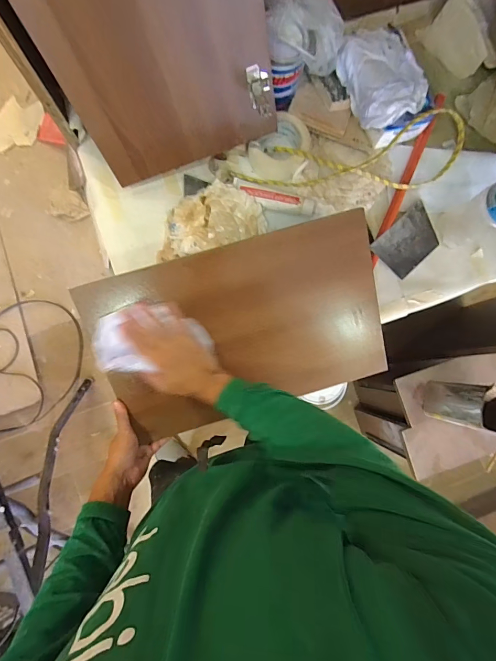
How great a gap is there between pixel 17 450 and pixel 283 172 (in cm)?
139.3

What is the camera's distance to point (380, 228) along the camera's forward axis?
2.271 ft

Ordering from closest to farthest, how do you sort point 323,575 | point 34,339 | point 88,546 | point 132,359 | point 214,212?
point 323,575 → point 88,546 → point 132,359 → point 214,212 → point 34,339

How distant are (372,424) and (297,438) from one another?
42.31 inches

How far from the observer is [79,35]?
0.452 m

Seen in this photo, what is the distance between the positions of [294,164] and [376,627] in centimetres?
66.1

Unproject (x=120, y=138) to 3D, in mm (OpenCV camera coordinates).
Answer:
(-200, -303, 561)

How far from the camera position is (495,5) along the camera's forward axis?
63.0 cm

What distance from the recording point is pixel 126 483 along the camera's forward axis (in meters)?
0.575

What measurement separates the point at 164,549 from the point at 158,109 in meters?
0.594

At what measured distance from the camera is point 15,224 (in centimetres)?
141.6

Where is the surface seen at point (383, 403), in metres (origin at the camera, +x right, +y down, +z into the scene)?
(0.538, 0.289, 1.420)

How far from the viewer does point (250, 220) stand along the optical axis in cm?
67.4

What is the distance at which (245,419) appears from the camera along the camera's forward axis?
1.724ft

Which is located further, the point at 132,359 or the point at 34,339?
the point at 34,339

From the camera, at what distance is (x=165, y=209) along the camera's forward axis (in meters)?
0.682

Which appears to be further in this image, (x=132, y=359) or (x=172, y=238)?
(x=172, y=238)

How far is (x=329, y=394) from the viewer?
3.594 ft

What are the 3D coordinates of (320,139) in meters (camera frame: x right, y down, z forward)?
(0.139, -0.366, 0.682)

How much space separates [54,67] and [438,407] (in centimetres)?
114.7

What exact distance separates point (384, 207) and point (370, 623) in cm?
67.3

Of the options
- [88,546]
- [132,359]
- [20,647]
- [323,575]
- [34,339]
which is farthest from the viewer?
[34,339]

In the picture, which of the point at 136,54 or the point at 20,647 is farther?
the point at 136,54
